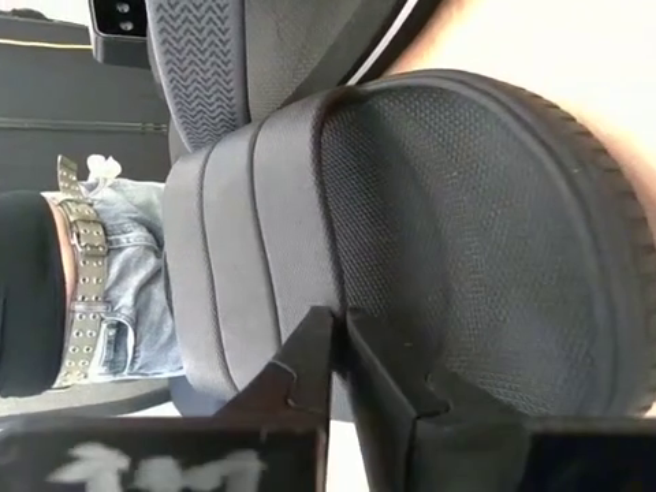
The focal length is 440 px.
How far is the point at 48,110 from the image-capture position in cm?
196.1

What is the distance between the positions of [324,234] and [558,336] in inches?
2.24

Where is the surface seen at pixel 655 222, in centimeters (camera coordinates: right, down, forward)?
(7.2, -0.5, 10.2)

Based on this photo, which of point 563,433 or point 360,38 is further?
point 360,38

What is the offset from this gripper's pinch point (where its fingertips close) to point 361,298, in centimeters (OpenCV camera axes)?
(0.6, -0.5, 0.7)

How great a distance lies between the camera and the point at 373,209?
11.6cm

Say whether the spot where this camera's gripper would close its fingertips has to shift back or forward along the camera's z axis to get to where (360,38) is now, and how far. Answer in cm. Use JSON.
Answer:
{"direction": "forward", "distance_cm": 2.5}

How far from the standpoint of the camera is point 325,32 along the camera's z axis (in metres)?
0.14

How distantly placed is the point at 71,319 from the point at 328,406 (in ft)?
2.03

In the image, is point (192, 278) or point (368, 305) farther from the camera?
point (192, 278)

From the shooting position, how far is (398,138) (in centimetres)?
11.5

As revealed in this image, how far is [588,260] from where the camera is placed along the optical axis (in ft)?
0.30

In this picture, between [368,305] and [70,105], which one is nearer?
[368,305]

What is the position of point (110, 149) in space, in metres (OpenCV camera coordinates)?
(-1.066, -0.471, 2.076)

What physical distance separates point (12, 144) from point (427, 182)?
2329 mm

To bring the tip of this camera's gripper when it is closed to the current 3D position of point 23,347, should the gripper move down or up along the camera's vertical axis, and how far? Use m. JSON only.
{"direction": "down", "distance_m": 0.115}

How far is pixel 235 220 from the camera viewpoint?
138 millimetres

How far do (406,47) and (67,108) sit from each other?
2.33 m

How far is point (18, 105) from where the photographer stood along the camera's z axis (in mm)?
1900

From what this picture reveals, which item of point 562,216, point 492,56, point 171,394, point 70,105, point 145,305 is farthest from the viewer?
point 70,105

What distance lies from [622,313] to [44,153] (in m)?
2.34

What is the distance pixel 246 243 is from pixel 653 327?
10.1 centimetres

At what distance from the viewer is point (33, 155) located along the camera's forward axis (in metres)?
1.92

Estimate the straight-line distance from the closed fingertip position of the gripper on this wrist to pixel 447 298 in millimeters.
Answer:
29

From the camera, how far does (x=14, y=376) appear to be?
55.4 centimetres

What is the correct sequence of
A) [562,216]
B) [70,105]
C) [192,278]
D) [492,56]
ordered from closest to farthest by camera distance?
[562,216] < [492,56] < [192,278] < [70,105]

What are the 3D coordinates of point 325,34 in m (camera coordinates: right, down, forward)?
(-0.001, -0.065, 0.136)
